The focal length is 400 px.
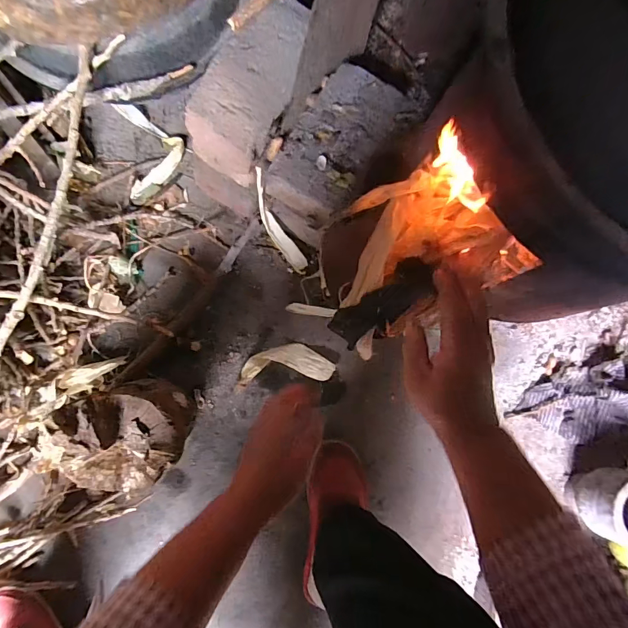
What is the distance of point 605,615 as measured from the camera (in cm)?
27.7

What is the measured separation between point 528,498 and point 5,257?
2.418 ft

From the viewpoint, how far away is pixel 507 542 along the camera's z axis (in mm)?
317

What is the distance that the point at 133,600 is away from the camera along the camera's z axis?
261mm

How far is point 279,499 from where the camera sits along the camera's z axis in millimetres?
344

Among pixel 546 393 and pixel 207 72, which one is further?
pixel 546 393

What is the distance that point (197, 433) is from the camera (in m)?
0.604

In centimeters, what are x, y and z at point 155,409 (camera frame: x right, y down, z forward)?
(-17.0, 10.3, 40.4)

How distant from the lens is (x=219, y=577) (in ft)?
0.977

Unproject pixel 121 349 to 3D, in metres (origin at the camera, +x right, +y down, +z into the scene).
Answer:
(-0.314, 0.058, 0.613)

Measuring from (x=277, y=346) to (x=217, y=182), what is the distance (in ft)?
0.926

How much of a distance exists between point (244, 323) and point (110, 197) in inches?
12.44

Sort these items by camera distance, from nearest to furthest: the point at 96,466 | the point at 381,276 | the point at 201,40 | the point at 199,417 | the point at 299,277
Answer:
the point at 96,466
the point at 381,276
the point at 201,40
the point at 199,417
the point at 299,277

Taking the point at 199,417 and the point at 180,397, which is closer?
the point at 180,397

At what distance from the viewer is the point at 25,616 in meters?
0.479

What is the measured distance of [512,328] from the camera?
74.3cm

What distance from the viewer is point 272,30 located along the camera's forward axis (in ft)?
1.817

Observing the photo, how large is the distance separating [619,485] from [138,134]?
3.101 feet

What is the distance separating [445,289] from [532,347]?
452mm

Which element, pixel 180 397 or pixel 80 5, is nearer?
pixel 80 5

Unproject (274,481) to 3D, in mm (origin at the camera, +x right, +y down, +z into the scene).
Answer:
(-38, 154, 350)

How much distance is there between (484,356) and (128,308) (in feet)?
1.676

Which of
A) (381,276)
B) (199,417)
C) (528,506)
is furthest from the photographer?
(199,417)
